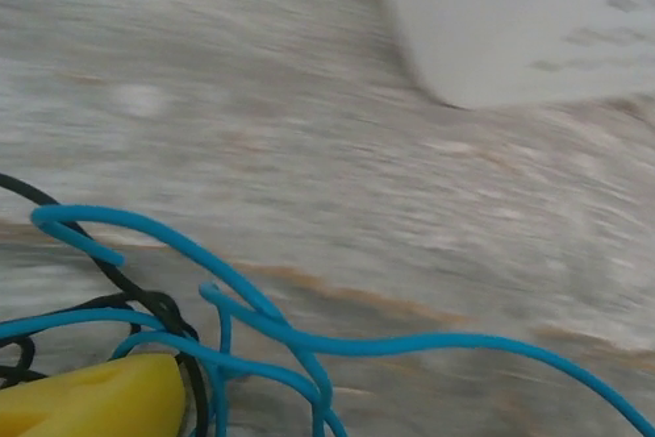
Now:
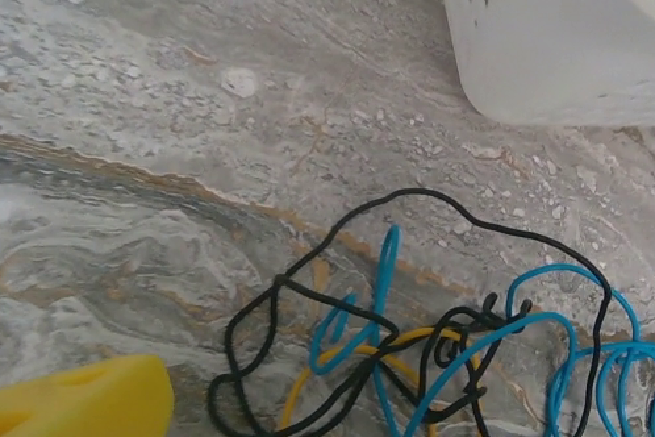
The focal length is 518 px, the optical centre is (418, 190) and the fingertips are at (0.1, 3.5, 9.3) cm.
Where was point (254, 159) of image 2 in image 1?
[159, 189]
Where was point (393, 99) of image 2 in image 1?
[335, 100]
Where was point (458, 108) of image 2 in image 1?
[417, 103]
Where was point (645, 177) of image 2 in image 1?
[653, 155]
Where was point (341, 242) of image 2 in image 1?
[284, 279]
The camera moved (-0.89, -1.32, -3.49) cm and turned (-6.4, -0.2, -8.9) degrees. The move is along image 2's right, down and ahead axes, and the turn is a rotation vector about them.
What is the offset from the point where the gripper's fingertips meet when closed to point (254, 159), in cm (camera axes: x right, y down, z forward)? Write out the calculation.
Match in image 1: (159, 189)
Lens distortion: small
With the camera's turn undone = (159, 189) rotated by (6.4, 0.2, 8.9) degrees = (166, 91)
Disparity in x = 166 - 254 = -88 px
Pixels from centre = 166 - 418 = -252 px
Depth = (focal length × move right - pixels from centre × move ahead) / disparity = (518 × (-0.89) - (-252) × (-3.49)) / (-88) = (-461.02 - 879.48) / (-88) = -1340.5 / (-88) = 15.2 cm
Right of the camera = (x - centre x) × depth / focal length = (254 - 418) × 15.2 / 518 = -4.8 cm
Down from the camera = (y - centre y) × depth / focal length = (159 - 190) × 15.2 / 518 = -0.9 cm
Offset = (right, down, depth) - fingertips = (-4.8, -0.9, 15.2) - (0.1, 3.5, 9.3) = (-4.9, -4.4, 5.9) cm
Between the fingers? no
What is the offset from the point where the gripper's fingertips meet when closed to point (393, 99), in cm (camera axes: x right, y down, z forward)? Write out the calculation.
Match in image 1: (335, 100)
Lens distortion: small
With the camera's turn undone = (335, 100) rotated by (6.4, 0.2, 8.9) degrees = (354, 27)
Disparity in y = 27 - 99 = -72 px
Pixels from centre = 27 - 190 = -163 px
Depth = (focal length × move down - pixels from centre × move ahead) / disparity = (518 × (-1.32) - (-163) × (-3.49)) / (-72) = (-683.76 - 568.87) / (-72) = -1252.63 / (-72) = 17.4 cm
Right of the camera = (x - centre x) × depth / focal length = (393 - 418) × 17.4 / 518 = -0.8 cm
Down from the camera = (y - centre y) × depth / focal length = (99 - 190) × 17.4 / 518 = -3.1 cm
Offset = (right, down, depth) - fingertips = (-0.8, -3.1, 17.4) - (0.1, 3.5, 9.3) = (-0.9, -6.6, 8.1) cm
Between the fingers? no
